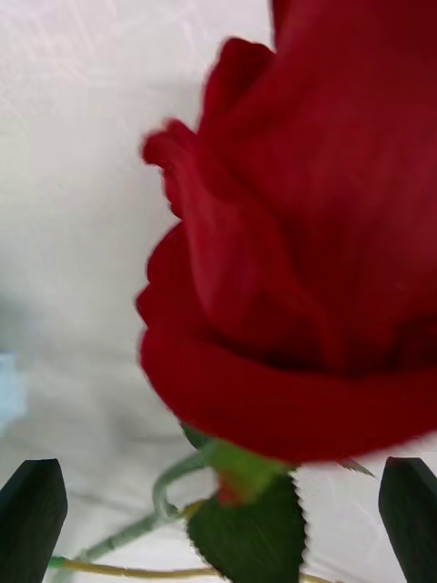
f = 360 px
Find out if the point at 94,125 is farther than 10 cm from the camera No
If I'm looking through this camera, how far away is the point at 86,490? 14.4 cm
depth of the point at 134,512 14.7 cm
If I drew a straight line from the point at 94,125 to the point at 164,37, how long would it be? 2.5 cm
